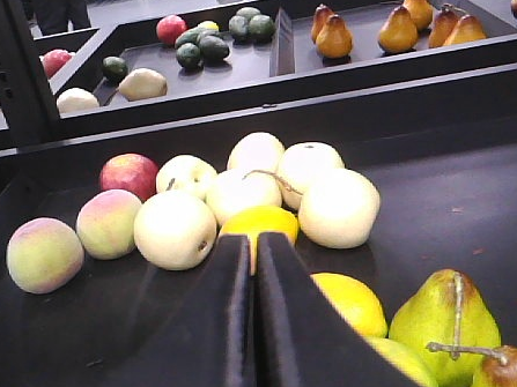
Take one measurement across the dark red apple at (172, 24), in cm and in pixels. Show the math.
Real span ≈ 8.4 cm
Edge pixels: (160, 40), (180, 16)
Span in the image = sqrt((180 - 160)^2 + (40 - 16)^2) = 31 px
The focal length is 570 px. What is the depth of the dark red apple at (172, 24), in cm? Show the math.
Distance = focal length * real span / span in the image = 570 * 8.4 / 31 = 154.5 cm
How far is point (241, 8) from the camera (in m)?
1.544
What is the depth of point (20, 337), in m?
0.563
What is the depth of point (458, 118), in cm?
80.0
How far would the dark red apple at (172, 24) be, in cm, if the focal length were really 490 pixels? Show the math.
Distance = focal length * real span / span in the image = 490 * 8.4 / 31 = 132.8 cm
